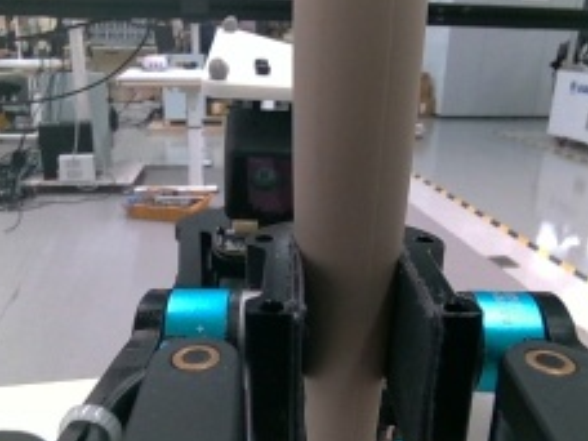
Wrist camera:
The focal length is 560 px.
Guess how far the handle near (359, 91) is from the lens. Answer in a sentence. In this image, the depth of the handle near (359, 91) is roughly 8 centimeters.
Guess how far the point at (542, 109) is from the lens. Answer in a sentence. In this image, the depth of the point at (542, 109) is roughly 561 centimeters.
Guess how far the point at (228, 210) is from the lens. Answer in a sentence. In this image, the depth of the point at (228, 210) is roughly 17 centimeters.
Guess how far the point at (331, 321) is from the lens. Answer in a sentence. In this image, the depth of the point at (331, 321) is roughly 9 centimeters.
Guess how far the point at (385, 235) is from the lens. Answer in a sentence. In this image, the depth of the point at (385, 235) is roughly 8 centimeters.
